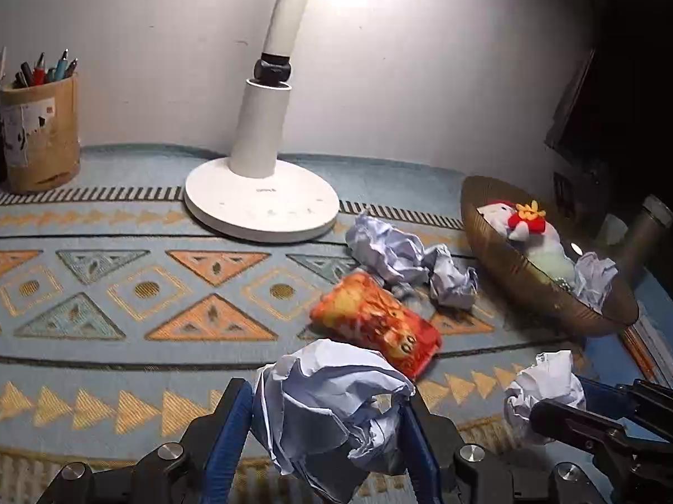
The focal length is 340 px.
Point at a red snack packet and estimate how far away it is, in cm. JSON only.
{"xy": [358, 309], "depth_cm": 22.0}
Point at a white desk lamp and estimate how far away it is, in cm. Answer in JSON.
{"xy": [253, 196], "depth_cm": 30.9}
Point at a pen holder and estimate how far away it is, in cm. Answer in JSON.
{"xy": [54, 128], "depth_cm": 23.3}
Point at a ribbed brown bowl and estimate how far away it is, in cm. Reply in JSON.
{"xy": [532, 289], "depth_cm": 25.8}
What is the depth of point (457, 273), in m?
0.268
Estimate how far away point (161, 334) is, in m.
0.197
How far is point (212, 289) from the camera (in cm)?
23.7
